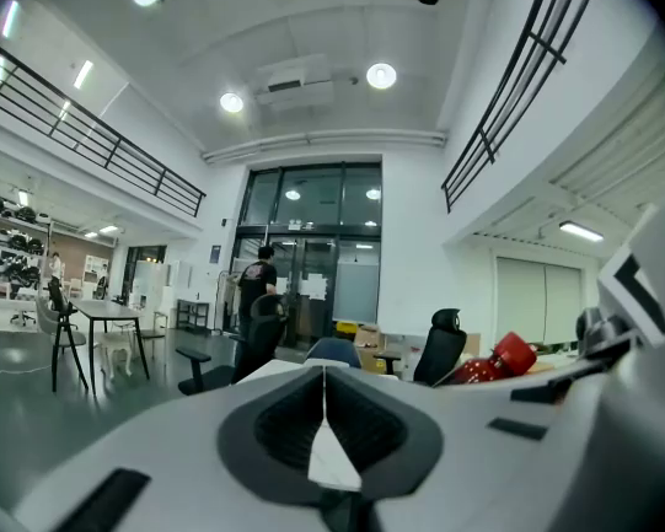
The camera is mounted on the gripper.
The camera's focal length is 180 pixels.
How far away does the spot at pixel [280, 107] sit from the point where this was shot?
337.8 centimetres
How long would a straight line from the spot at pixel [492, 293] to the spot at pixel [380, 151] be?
391.1 centimetres
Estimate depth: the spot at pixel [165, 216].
319.5 centimetres
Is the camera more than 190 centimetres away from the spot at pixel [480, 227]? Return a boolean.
true
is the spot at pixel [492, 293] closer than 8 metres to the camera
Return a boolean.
true
